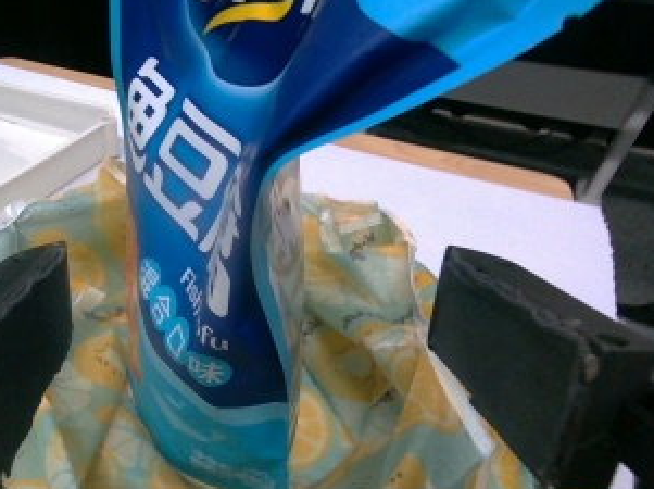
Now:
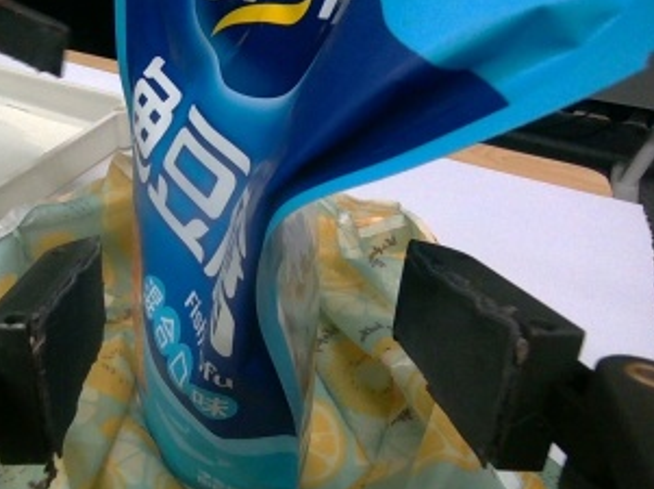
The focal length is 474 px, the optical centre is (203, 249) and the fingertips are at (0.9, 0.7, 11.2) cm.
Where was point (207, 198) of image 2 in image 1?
[201, 181]
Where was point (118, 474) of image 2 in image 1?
[113, 458]
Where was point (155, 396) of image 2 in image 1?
[149, 379]
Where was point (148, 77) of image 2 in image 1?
[142, 75]
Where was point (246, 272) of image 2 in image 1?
[242, 230]
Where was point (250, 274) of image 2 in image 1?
[245, 233]
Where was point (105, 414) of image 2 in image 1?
[99, 401]
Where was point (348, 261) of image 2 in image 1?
[330, 256]
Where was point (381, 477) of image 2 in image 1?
[365, 454]
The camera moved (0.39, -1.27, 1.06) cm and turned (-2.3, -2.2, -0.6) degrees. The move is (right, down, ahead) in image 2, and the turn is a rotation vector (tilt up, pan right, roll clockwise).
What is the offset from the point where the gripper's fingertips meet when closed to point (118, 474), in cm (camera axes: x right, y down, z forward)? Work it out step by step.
Same point in image 1: (113, 458)
Lens distortion: small
With the camera's turn undone = (113, 458) rotated by (2.3, 2.2, 0.6) degrees = (131, 434)
Parallax in y = 434 - 474 = -40 px
Pixels from centre = 434 - 249 = 185 px
Depth = (focal length * move down - pixels from centre * move ahead) / parallax = (474 * (-1.27) - 185 * 1.06) / (-40) = (-601.98 - 196.1) / (-40) = -798.08 / (-40) = 20.0 cm
Right of the camera = (x - centre x) * depth / focal length = (118 - 203) * 20.0 / 474 = -3.6 cm
Down from the camera = (y - centre y) * depth / focal length = (474 - 249) * 20.0 / 474 = 9.5 cm
From the fingertips = (right, down, depth) - fingertips = (-3.6, 9.5, 20.0) - (0.9, 0.7, 11.2) = (-4.5, 8.8, 8.8) cm
Between the fingers? no
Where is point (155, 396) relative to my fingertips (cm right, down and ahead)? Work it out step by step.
Same point in image 1: (149, 379)
Lens distortion: small
With the camera's turn undone = (149, 379) rotated by (2.3, 2.2, 0.6) degrees = (167, 358)
Parallax in y = 358 - 396 = -38 px
Pixels from centre = 358 - 249 = 109 px
Depth = (focal length * move down - pixels from centre * move ahead) / parallax = (474 * (-1.27) - 109 * 1.06) / (-38) = (-601.98 - 115.54) / (-38) = -717.52 / (-38) = 18.9 cm
Right of the camera = (x - centre x) * depth / focal length = (155 - 203) * 18.9 / 474 = -1.9 cm
Down from the camera = (y - centre y) * depth / focal length = (396 - 249) * 18.9 / 474 = 5.9 cm
From the fingertips = (right, down, depth) - fingertips = (-1.9, 5.9, 18.9) - (0.9, 0.7, 11.2) = (-2.8, 5.2, 7.7) cm
Between the fingers? no
